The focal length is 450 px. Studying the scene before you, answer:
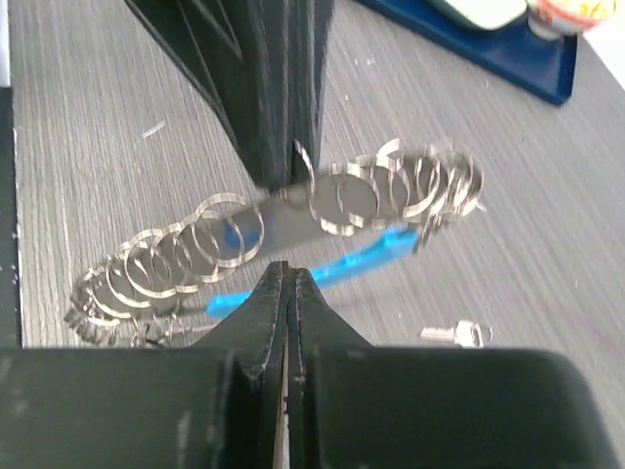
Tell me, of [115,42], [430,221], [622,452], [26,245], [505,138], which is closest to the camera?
[430,221]

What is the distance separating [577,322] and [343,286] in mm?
210

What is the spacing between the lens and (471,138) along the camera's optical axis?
457 millimetres

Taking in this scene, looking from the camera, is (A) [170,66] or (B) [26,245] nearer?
(B) [26,245]

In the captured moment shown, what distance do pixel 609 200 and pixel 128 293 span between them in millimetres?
496

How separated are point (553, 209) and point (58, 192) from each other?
43.6 centimetres

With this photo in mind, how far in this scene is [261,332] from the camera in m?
0.089

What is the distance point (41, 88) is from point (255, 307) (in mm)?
335

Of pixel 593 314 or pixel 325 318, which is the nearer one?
pixel 325 318

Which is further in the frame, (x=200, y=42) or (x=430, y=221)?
(x=430, y=221)

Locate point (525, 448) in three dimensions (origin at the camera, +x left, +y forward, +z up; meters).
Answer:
(-0.014, 0.031, -0.014)

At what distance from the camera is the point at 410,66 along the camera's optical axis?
48.4 cm

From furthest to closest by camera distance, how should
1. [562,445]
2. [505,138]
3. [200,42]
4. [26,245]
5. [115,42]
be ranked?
[505,138], [115,42], [26,245], [200,42], [562,445]

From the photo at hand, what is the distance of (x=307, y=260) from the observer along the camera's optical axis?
338 mm

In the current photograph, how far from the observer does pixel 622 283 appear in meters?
0.423

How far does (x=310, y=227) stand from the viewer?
0.453 ft

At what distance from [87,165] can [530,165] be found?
1.366 feet

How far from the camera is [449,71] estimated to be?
500 mm

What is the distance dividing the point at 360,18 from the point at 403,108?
13.2 cm

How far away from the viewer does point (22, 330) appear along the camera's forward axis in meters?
0.260

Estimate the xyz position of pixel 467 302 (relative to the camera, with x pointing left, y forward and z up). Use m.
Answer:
(-0.124, 0.363, -0.054)

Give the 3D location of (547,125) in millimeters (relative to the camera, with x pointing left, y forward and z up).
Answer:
(-264, 506, 123)

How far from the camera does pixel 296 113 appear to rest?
0.119m
